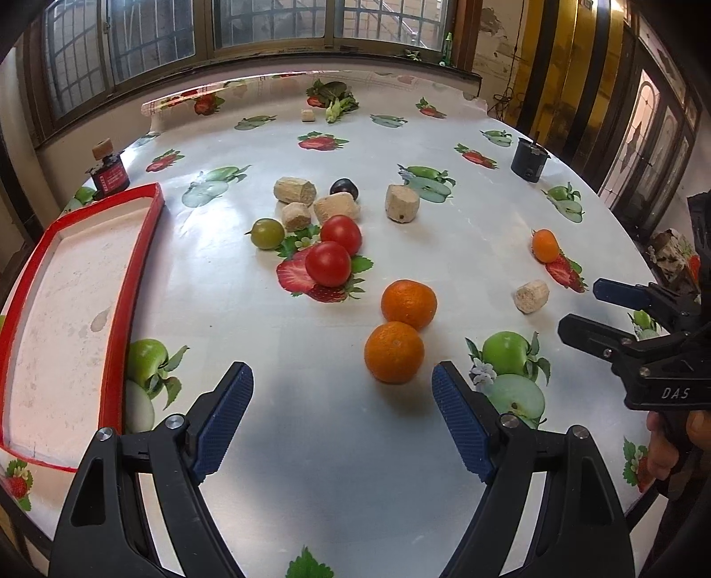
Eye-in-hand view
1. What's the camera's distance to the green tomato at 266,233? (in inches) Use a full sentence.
From where the picture was taken, the green tomato at 266,233 is about 8 in away.
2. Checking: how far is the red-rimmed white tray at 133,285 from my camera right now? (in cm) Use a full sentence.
The red-rimmed white tray at 133,285 is at a depth of 17 cm.
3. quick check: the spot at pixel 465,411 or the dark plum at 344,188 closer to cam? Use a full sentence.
Of the two, the spot at pixel 465,411 and the dark plum at 344,188, the one nearest the camera is the spot at pixel 465,411.
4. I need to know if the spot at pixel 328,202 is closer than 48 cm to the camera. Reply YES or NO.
YES
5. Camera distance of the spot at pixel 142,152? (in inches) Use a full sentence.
In camera coordinates, the spot at pixel 142,152 has a depth of 15 in.
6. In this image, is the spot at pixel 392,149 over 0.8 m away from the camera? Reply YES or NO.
NO
